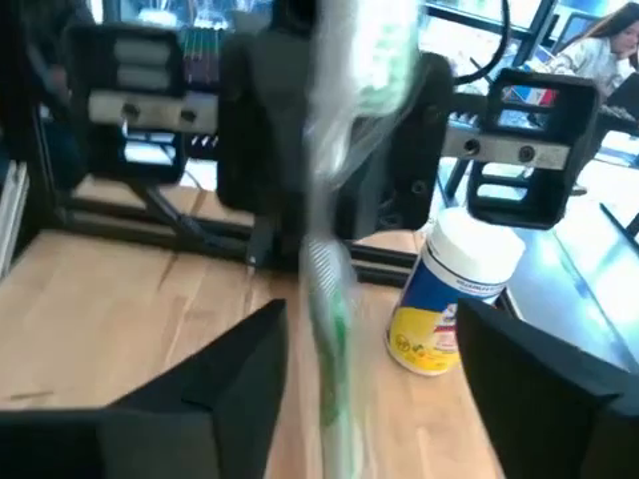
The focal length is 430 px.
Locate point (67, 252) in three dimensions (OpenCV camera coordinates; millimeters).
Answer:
(-359, 18, 628)

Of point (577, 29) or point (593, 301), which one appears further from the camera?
point (577, 29)

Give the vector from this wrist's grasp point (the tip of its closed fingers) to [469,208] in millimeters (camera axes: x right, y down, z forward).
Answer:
(46, -31, 67)

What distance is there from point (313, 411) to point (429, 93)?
450mm

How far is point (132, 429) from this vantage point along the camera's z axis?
4.0cm

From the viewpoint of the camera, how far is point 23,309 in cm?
54.2

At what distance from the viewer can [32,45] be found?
0.50m

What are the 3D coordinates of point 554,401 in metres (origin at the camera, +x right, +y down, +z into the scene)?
(0.036, 0.025, 0.065)

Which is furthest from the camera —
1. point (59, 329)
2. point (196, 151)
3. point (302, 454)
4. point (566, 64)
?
point (566, 64)

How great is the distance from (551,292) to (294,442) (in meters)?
2.20

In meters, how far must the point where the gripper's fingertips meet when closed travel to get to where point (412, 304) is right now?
0.45

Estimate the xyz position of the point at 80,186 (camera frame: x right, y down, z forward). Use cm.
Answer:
(-39.5, -8.7, 72.9)

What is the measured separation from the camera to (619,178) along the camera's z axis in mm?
3389

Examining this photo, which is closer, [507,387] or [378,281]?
[507,387]

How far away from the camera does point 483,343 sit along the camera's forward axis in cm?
8.8

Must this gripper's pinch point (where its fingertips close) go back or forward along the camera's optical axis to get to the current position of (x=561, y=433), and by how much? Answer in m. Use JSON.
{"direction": "back", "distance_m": 0.045}

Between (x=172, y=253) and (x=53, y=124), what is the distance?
23.1 cm

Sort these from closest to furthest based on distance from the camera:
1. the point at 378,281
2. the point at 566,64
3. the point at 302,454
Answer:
the point at 302,454 → the point at 378,281 → the point at 566,64

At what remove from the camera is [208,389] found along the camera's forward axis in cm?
6.3

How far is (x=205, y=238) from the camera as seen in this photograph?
67.6 centimetres

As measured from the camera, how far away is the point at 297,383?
535 millimetres

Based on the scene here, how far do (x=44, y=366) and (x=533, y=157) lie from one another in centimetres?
53.6

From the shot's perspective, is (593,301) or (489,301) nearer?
(489,301)

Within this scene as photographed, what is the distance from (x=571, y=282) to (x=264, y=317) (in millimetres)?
2698

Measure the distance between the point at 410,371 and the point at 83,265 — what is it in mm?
478

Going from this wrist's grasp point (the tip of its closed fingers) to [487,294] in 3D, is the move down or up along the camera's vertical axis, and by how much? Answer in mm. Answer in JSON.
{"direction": "down", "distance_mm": 45}

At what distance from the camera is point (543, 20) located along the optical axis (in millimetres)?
3026
